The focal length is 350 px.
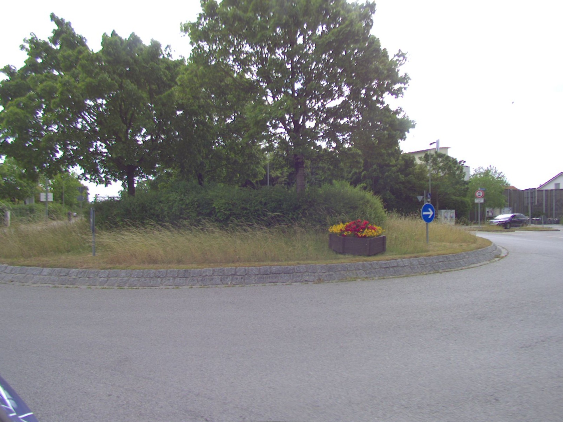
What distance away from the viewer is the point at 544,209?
2193 inches

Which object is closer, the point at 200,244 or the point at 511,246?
the point at 200,244

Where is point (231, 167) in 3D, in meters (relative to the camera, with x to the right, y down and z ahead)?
(-3.53, -2.94, 24.40)

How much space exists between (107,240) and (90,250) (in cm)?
188

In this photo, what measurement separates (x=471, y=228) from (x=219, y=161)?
1637 cm

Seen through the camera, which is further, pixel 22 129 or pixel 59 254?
pixel 22 129

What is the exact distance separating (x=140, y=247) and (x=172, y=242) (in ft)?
2.20

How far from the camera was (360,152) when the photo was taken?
1256 cm

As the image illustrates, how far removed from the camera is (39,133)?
36.8 ft

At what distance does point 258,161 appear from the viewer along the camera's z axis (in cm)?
2209

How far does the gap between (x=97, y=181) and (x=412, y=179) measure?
30.6m

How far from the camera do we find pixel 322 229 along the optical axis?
10.5m

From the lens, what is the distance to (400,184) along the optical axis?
121 ft

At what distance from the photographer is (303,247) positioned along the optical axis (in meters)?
7.66

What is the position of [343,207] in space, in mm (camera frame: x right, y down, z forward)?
(2085, -116, 11760)

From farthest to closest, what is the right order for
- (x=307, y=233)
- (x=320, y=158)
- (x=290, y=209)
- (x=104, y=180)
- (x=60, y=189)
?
(x=60, y=189) → (x=104, y=180) → (x=320, y=158) → (x=290, y=209) → (x=307, y=233)

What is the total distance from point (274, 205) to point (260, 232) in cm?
146

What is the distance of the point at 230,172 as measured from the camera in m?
23.2

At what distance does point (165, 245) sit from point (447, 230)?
345 inches

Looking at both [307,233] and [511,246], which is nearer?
[307,233]

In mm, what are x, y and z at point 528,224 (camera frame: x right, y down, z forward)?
(21576, 1155, 31070)

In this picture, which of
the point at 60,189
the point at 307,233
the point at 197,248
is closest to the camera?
the point at 197,248

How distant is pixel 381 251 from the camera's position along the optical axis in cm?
749
